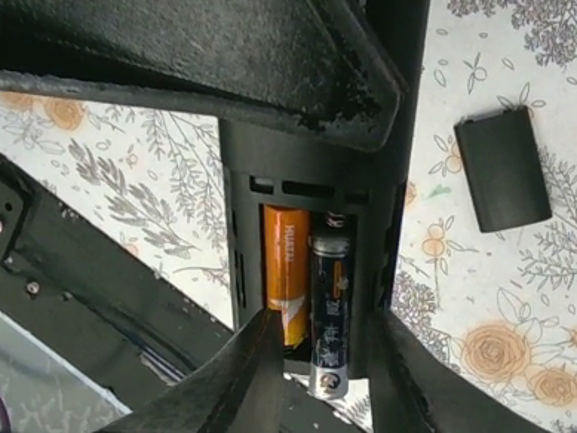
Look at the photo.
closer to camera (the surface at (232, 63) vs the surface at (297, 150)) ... The surface at (232, 63).
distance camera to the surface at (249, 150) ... 131 millimeters.
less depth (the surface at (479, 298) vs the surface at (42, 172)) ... The surface at (479, 298).
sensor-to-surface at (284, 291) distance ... 150 millimeters.
